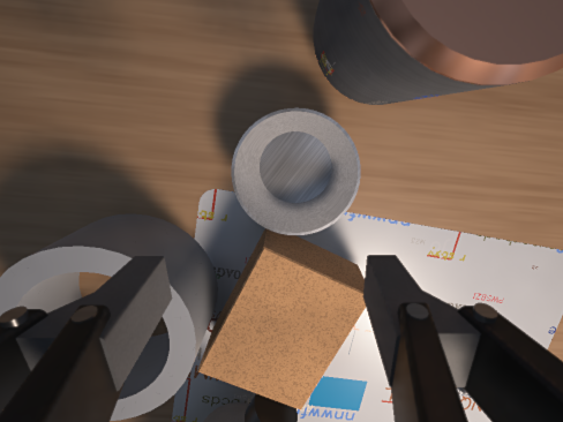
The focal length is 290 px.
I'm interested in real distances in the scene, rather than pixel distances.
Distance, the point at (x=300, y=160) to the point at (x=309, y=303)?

0.081 m.

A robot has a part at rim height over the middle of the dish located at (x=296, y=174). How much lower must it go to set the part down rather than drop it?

0.022 m.

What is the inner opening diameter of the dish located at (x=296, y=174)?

0.065 m.

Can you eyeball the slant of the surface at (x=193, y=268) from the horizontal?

90°.

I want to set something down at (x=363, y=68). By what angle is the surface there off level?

90°.

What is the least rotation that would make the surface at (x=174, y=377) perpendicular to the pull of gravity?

0°.

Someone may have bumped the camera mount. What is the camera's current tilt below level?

72°.

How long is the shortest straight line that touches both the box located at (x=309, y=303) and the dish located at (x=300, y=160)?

0.006 m.

